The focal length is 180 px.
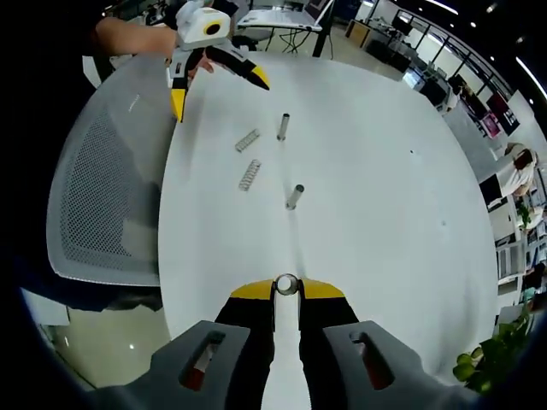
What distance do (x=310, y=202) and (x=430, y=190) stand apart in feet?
1.169

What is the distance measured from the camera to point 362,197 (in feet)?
0.995

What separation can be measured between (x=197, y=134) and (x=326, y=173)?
0.817 feet

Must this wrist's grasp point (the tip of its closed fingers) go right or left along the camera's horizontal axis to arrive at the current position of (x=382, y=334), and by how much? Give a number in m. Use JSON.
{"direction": "right", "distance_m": 0.034}

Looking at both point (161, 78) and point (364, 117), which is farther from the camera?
point (364, 117)

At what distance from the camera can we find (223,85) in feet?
1.230

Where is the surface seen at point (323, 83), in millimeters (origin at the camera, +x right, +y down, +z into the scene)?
(126, -354, 448)

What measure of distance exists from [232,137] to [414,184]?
1.366ft

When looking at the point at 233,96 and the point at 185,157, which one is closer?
the point at 185,157

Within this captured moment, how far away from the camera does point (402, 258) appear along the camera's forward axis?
269 mm

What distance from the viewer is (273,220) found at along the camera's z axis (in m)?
0.261

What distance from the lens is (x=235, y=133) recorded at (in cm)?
31.3

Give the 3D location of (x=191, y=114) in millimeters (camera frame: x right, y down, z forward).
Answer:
(-189, -184, 320)

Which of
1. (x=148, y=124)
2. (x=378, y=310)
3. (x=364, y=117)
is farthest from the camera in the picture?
(x=364, y=117)

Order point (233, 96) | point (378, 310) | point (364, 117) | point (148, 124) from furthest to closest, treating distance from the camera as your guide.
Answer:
point (364, 117)
point (233, 96)
point (148, 124)
point (378, 310)

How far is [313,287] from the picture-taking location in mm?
95

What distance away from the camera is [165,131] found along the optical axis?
305 millimetres

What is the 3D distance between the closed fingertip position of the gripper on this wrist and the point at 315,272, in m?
0.129

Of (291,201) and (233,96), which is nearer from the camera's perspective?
(291,201)

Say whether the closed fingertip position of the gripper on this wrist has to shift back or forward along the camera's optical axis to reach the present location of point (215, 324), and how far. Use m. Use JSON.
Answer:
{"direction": "back", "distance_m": 0.069}

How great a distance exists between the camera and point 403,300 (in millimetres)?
237

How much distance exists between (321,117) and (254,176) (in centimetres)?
22.1

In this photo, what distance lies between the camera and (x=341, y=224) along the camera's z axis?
27.6 cm

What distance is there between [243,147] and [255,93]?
181 millimetres

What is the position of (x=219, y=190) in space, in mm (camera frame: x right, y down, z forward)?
(-94, -16, 265)

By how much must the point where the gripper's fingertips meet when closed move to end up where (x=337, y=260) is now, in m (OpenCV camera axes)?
(0.079, 0.025, 0.126)

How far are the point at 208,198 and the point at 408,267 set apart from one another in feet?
1.218
